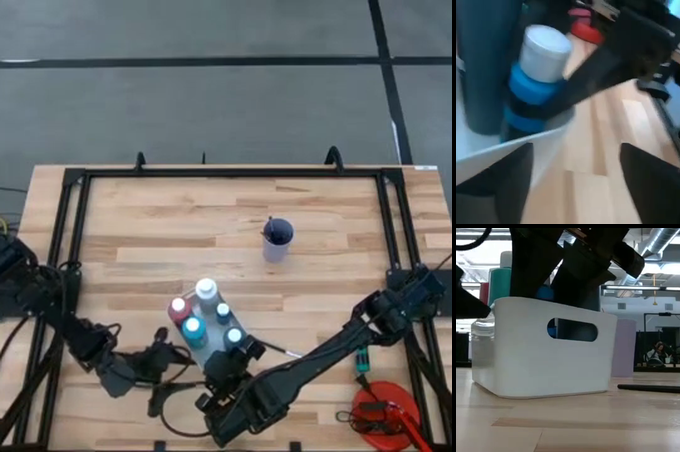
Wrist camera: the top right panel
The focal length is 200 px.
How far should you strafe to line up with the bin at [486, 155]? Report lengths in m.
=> The lateral move that lines the hand up with the bin at [486, 155] is 0.047 m left.
